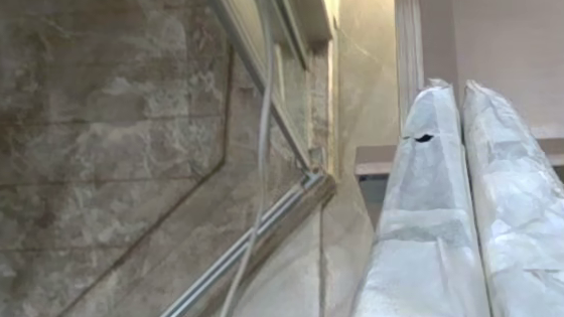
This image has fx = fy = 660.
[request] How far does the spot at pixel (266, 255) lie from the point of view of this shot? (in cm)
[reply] About 77.4 cm.
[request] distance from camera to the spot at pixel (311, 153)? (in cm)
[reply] About 78.2 cm.
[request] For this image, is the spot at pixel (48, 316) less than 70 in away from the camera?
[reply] Yes.
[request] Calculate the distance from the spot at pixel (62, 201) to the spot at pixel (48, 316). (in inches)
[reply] About 5.2 in.
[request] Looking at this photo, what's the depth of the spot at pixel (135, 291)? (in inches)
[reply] About 30.3 in.
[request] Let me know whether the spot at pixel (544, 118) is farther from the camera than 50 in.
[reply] No.
